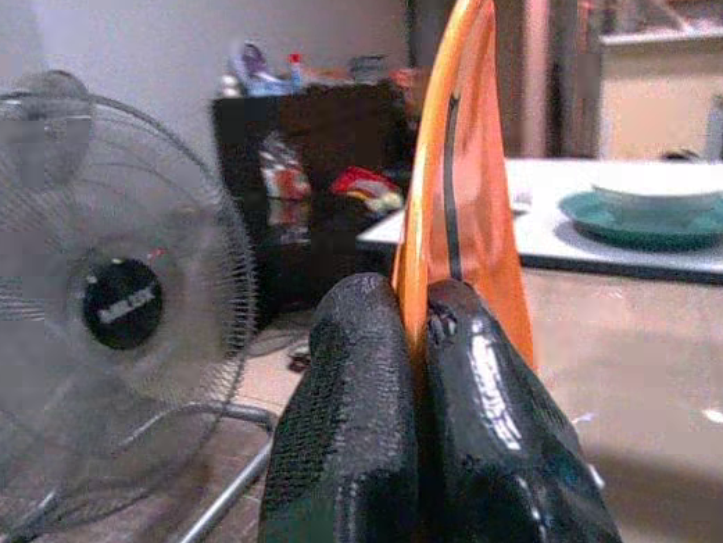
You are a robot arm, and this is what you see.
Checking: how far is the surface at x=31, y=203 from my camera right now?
Approx. 54.9 cm.
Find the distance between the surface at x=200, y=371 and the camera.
Approx. 71.1 cm.
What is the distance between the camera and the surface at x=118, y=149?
Approx. 61.7 cm.
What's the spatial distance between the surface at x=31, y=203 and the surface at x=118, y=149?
Approx. 11.2 cm.
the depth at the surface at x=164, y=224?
Approx. 65.2 cm.
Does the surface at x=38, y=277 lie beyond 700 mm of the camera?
Nope.
